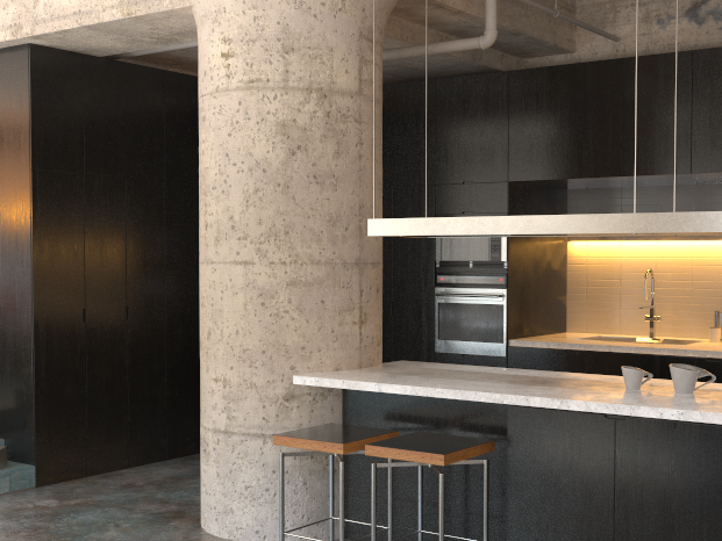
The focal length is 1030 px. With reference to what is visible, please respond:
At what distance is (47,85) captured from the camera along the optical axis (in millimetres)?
7277

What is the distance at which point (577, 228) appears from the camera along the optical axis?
4.76 m

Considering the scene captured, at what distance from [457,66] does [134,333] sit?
335 centimetres

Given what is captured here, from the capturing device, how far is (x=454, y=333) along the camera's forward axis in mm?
8201

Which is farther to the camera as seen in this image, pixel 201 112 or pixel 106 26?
pixel 106 26

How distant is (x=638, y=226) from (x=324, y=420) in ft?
7.00

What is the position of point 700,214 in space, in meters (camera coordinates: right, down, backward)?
(1.47, -0.25, -4.39)

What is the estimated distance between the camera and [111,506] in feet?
21.8

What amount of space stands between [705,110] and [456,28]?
200cm

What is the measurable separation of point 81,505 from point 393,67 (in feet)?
13.9

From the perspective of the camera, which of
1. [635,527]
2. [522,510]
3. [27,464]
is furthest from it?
[27,464]

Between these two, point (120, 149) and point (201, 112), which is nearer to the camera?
point (201, 112)

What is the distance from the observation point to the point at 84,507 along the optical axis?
661 cm

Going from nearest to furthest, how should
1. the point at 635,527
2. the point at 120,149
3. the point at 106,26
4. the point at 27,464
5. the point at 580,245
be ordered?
the point at 635,527 < the point at 106,26 < the point at 27,464 < the point at 120,149 < the point at 580,245

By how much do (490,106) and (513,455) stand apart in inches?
153

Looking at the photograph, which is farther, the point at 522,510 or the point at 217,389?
the point at 217,389

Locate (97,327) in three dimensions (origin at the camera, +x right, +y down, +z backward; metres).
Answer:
(-1.90, 0.42, -7.60)

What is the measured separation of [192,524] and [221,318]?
1.30 meters

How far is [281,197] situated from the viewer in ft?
18.6

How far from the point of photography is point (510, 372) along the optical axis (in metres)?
5.68

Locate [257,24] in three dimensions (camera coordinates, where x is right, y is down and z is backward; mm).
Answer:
(-555, -1330, -5687)

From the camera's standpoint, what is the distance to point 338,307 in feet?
18.9

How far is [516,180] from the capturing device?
25.7 feet
